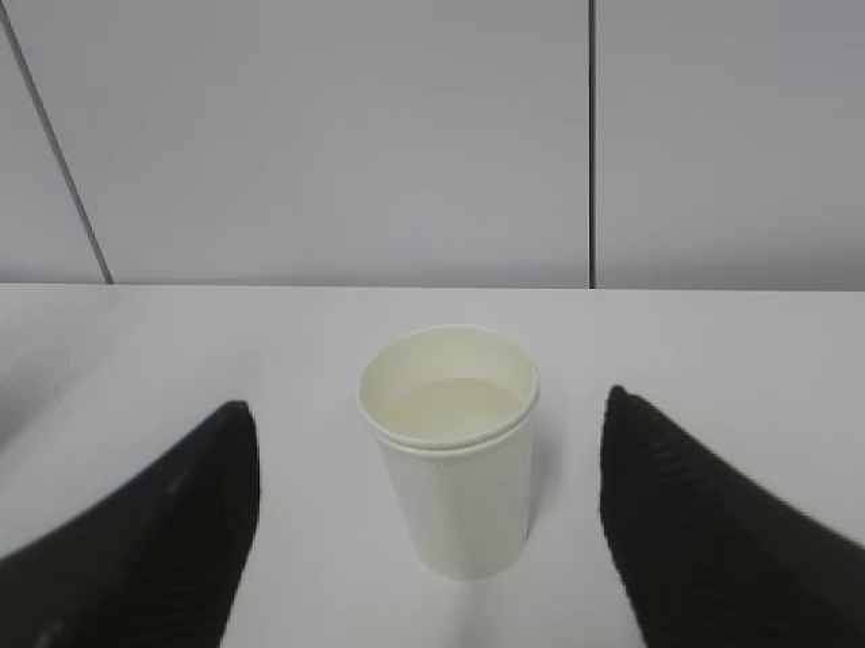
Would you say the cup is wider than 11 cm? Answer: No.
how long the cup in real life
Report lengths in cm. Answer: Approx. 10.7 cm.
